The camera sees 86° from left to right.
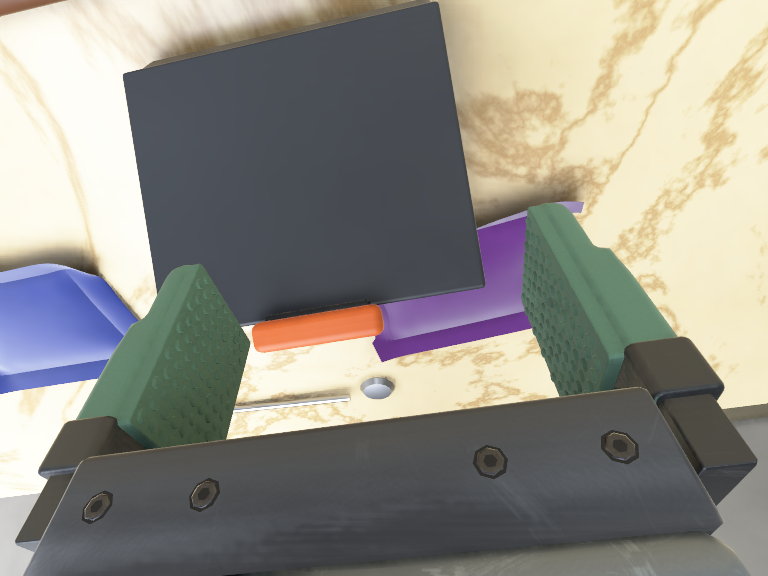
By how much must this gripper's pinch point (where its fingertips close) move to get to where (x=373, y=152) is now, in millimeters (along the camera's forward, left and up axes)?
(59, 1, 60)

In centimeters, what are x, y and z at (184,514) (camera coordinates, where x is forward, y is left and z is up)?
(6.2, 3.0, -3.4)

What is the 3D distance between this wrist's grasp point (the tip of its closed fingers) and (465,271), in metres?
0.069

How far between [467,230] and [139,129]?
165 mm

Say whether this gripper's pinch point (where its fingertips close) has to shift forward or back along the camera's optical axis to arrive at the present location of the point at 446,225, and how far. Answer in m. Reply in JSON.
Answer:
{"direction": "forward", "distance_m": 0.056}

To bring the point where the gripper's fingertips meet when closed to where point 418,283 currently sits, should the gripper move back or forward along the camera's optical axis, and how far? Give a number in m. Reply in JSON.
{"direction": "forward", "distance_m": 0.057}

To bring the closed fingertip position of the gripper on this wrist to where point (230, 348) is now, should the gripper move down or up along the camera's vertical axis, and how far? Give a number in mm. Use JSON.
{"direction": "down", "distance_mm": 21}

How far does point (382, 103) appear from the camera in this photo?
190 mm

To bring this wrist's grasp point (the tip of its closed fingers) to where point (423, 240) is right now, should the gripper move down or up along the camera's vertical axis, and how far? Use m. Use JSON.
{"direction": "up", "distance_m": 0.020}

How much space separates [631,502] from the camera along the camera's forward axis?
0.172ft

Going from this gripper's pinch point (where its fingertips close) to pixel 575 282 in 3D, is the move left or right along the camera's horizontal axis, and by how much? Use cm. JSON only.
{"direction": "right", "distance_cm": 4.6}

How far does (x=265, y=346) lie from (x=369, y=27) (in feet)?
0.500

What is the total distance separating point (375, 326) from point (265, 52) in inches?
5.44

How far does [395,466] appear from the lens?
6.1 centimetres

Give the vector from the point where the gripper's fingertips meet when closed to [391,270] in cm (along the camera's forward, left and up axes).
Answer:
(5.8, -0.7, 0.6)

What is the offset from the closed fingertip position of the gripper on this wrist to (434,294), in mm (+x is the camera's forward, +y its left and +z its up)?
(57, -27, -5)

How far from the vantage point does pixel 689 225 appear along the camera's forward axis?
1.048 ft

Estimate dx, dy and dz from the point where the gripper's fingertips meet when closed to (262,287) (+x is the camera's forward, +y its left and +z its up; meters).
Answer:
(0.064, 0.053, -0.001)

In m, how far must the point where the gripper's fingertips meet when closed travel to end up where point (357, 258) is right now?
0.062

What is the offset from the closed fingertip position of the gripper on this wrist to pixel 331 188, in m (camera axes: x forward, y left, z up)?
(0.061, 0.020, 0.044)
